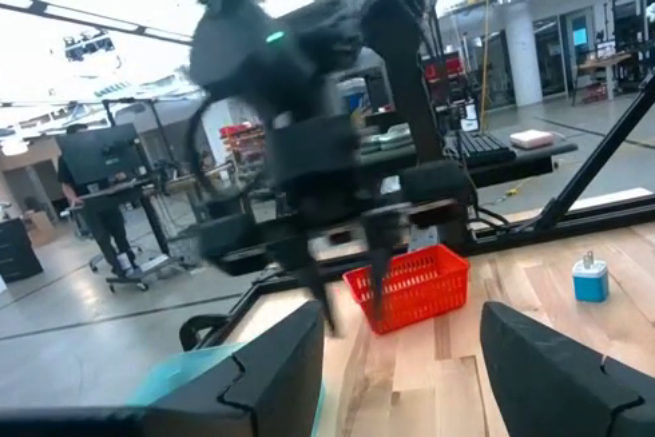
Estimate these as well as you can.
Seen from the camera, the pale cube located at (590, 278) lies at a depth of 507 mm.
